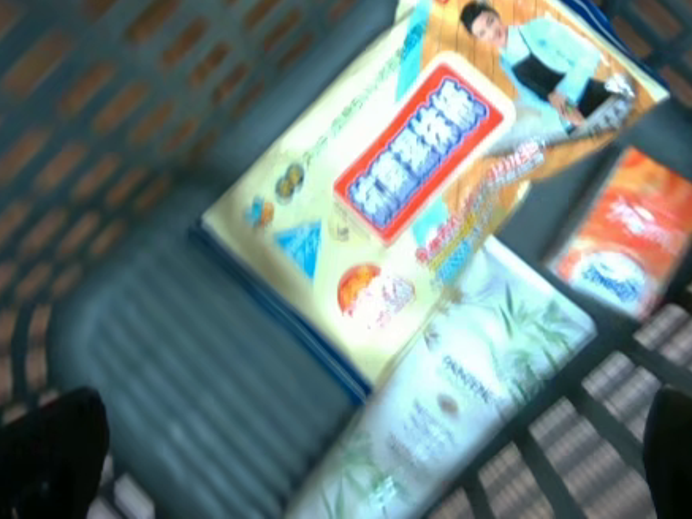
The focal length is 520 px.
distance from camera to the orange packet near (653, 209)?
25.6 cm
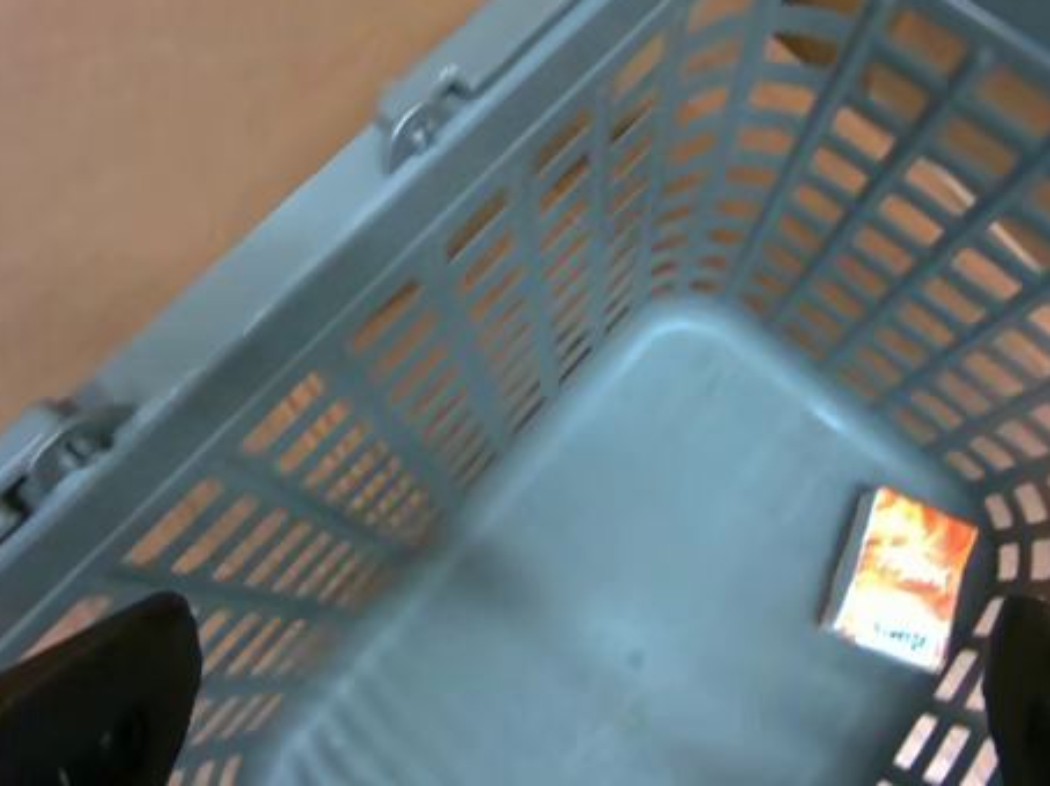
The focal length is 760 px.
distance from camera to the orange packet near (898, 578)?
36.5 cm
